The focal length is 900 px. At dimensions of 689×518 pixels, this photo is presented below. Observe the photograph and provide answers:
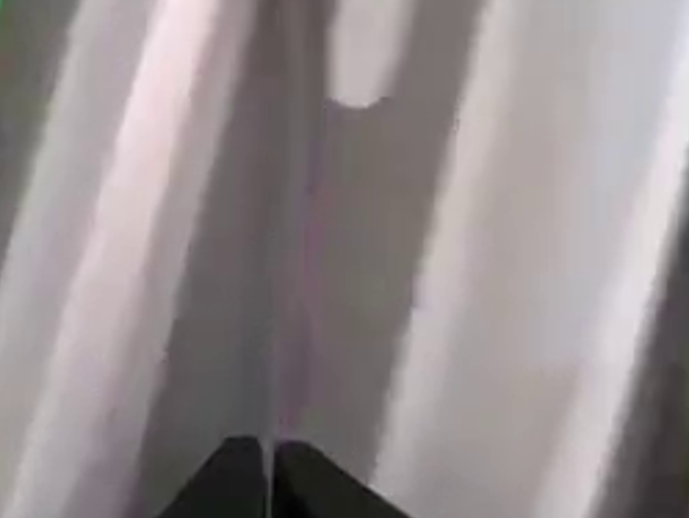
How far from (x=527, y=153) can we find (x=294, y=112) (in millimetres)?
33

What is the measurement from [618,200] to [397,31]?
0.04 meters

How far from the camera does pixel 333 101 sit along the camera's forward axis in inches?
5.35

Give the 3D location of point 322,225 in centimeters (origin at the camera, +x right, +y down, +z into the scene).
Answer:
(-0.4, -0.5, 13.3)

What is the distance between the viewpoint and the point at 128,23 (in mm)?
114

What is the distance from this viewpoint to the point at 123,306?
0.372 ft

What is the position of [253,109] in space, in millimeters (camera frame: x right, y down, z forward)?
(-13, -21, 130)

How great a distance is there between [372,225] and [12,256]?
0.166 ft

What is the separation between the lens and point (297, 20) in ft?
0.44

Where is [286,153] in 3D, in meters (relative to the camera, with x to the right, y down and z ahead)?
(-0.009, -0.015, 0.133)

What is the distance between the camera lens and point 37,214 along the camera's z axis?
111mm

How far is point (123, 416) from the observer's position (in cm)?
11.5

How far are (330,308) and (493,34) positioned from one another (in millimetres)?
45

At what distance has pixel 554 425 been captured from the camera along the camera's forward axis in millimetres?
127

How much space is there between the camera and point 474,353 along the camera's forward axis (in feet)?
0.42

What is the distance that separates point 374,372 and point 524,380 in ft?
0.07

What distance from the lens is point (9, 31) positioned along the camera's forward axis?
4.49 inches

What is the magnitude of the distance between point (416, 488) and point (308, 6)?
70 millimetres
